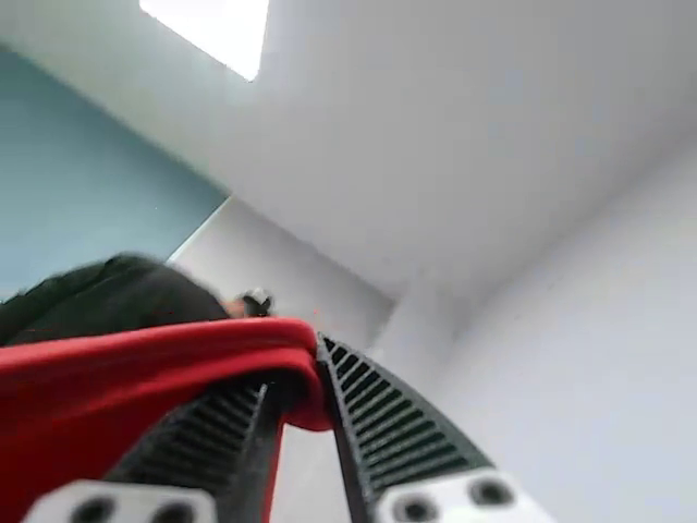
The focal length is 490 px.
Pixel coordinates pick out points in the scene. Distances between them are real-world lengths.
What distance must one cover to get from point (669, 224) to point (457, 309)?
100.6 cm

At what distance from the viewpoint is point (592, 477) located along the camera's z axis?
35.06 inches

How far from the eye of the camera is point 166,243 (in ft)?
7.306

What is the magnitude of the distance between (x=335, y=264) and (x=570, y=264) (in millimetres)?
1121

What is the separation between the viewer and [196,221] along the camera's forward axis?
2.321 m

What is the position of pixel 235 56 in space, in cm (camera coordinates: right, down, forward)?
(-35.1, -65.7, 163.9)

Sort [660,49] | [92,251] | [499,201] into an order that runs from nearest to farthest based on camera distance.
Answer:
[660,49] < [499,201] < [92,251]

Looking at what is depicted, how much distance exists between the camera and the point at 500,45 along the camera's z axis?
4.340 feet

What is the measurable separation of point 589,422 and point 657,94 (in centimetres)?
81.9

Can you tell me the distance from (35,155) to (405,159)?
1.681 metres

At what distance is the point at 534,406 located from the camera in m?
1.208

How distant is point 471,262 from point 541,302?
0.456m

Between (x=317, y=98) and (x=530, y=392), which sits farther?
(x=317, y=98)

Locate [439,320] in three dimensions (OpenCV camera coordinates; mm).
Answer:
(402, 272, 2042)

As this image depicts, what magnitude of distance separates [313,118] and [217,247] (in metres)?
0.796

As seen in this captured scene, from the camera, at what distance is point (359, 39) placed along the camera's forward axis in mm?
1507

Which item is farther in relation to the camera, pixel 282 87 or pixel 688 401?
pixel 282 87

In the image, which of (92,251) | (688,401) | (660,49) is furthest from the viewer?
(92,251)

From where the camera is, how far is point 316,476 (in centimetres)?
168.1

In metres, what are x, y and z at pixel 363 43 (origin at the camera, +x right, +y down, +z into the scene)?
(0.064, -0.644, 1.509)

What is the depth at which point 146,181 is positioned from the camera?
2.341 meters

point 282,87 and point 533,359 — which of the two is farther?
point 282,87

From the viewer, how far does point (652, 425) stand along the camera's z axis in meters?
0.837
